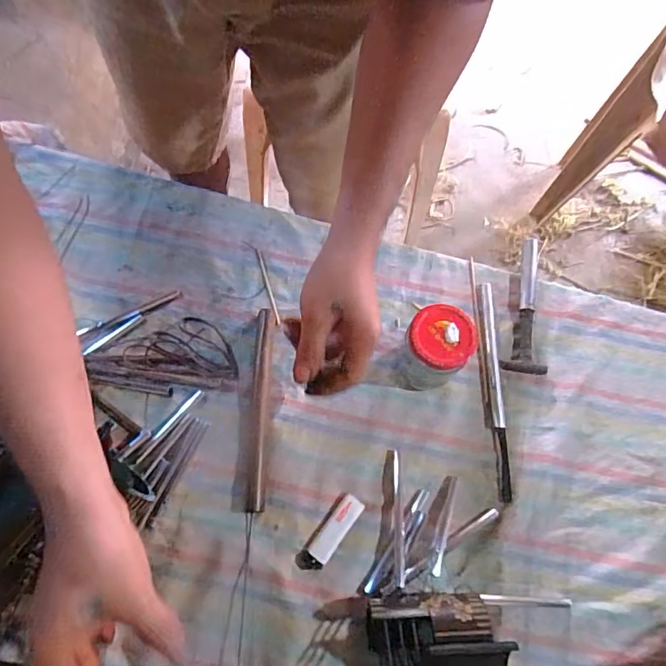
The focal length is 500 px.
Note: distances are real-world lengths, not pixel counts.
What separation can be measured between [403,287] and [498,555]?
304 mm

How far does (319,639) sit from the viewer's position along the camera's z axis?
1.497 feet

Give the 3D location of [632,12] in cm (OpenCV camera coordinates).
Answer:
(77.5, -83.0, 129.4)

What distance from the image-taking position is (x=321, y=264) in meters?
0.413

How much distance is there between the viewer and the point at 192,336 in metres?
0.562

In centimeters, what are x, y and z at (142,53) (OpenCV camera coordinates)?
(-22.1, -32.5, 58.1)

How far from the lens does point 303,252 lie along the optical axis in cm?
60.0

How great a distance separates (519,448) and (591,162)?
0.784m

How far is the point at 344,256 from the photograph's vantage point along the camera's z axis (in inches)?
15.96

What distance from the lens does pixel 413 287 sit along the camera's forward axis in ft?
1.966

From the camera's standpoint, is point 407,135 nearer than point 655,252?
Yes

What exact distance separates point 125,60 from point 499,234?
939 mm

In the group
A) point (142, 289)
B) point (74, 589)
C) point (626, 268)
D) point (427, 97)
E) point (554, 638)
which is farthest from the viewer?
point (626, 268)

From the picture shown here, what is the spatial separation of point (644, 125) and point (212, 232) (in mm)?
856

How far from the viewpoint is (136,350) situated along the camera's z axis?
545mm

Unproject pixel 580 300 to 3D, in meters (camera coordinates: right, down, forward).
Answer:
(0.295, -0.039, 0.596)

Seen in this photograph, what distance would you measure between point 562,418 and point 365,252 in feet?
1.004

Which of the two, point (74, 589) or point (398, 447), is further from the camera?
point (398, 447)

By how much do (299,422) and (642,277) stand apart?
3.495 feet

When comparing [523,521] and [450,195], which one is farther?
[450,195]

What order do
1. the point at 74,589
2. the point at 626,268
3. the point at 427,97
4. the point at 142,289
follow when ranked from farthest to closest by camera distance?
the point at 626,268
the point at 142,289
the point at 427,97
the point at 74,589

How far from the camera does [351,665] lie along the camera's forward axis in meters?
0.449

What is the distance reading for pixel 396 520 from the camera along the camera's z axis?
494mm
